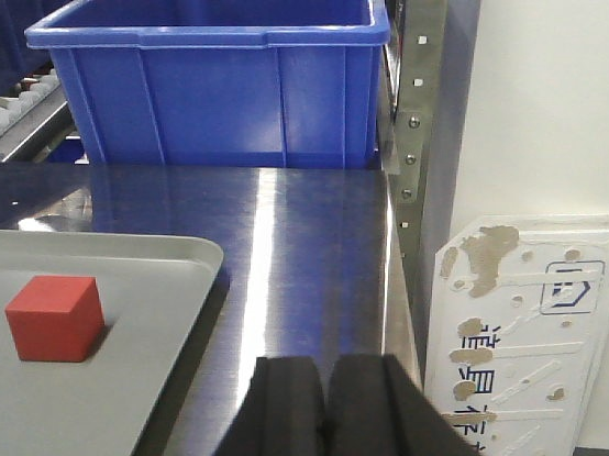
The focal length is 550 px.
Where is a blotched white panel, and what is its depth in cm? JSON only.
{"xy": [534, 342], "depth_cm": 92.5}
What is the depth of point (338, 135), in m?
0.59
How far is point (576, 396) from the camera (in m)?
0.98
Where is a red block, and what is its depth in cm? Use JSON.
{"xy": [54, 317], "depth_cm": 30.2}
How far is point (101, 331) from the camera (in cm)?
34.5
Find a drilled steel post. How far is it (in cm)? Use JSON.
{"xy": [413, 132], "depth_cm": 69.3}
